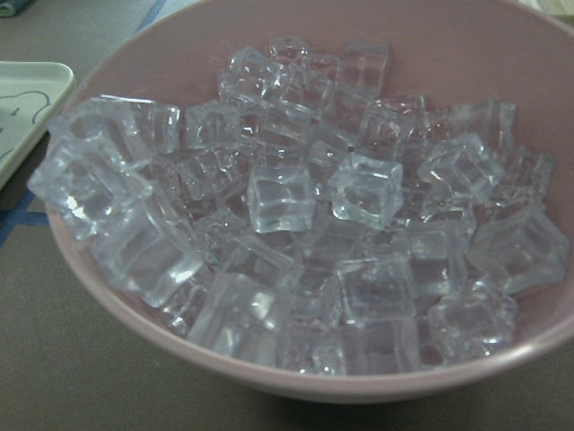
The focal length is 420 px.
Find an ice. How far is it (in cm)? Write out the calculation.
Location: (365, 184)
Edge pixels: (328, 183), (401, 198)
Span in the image = √((401 − 328)² + (198 − 183)²) = 75 px
Actual span ≈ 3.1 cm
Distance = focal length × actual span ÷ span in the image = 420 × 3.1 ÷ 75 = 17.4 cm
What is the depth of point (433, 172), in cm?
17.3
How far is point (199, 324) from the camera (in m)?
0.122
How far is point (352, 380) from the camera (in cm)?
8.7
